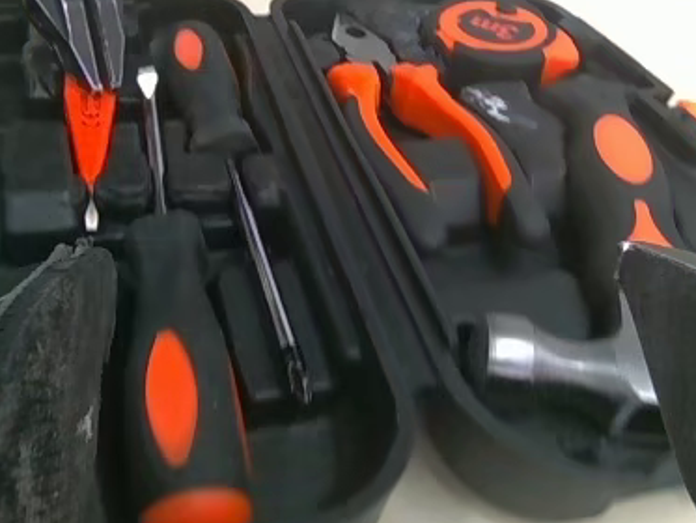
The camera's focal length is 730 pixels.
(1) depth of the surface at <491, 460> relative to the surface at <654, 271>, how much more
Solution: ~76 mm
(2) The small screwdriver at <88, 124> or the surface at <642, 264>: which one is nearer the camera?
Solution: the surface at <642, 264>
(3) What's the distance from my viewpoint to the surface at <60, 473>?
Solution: ~76 mm
